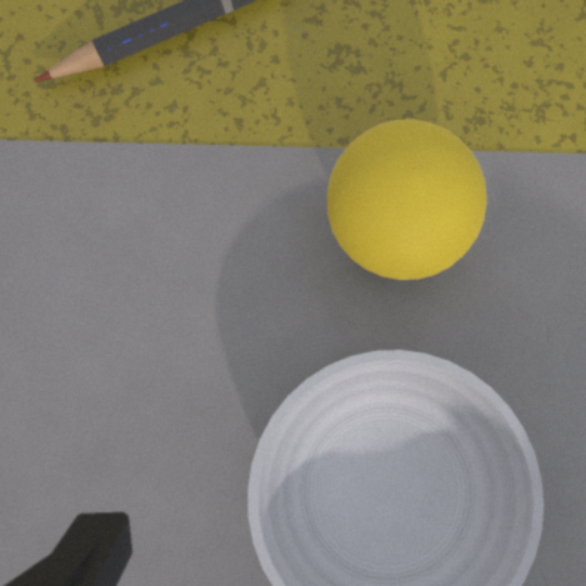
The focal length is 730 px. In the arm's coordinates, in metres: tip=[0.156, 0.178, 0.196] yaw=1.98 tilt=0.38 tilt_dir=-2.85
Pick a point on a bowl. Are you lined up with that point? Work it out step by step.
Bowl: pixel (395, 485)
Where the gripper would land: (354, 479)
Offset right in the picture ≈ 0.012 m
Offset up in the picture ≈ -0.002 m
Picture right, in the arm's axes = (cos(yaw), sin(yaw)) = (cos(1.98), sin(1.98)) = (-0.398, 0.917)
Picture up, in the arm's axes = (-sin(yaw), cos(yaw)) = (-0.917, -0.398)
Move = offset right × picture right + offset up × picture up = 0.012 × (-0.398, 0.917) + (-0.002) × (-0.917, -0.398) = (-0.003, 0.012) m
Target = tip + move = (0.156, 0.178) + (-0.003, 0.012) = (0.153, 0.190) m
Distance to move = √((-0.003)² + 0.012²) = 0.012 m
Lined up (within 0.02 m)? 0.012 < 0.02, so yes
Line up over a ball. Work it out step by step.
Ball: pixel (406, 199)
Where the gripper would land: (354, 479)
Offset right in the picture ≈ 0.014 m
Offset up in the picture ≈ 0.078 m
Picture right, in the arm's axes = (cos(yaw), sin(yaw)) = (cos(1.98), sin(1.98)) = (-0.398, 0.917)
Picture up, in the arm's axes = (-sin(yaw), cos(yaw)) = (-0.917, -0.398)
Move = offset right × picture right + offset up × picture up = 0.014 × (-0.398, 0.917) + 0.078 × (-0.917, -0.398) = (-0.077, -0.018) m
Target = tip + move = (0.156, 0.178) + (-0.077, -0.018) = (0.079, 0.160) m
Distance to move = √((-0.077)² + (-0.018)²) = 0.079 m
Lined up to begin with (within 0.02 m)? 0.079 ≥ 0.02, so no
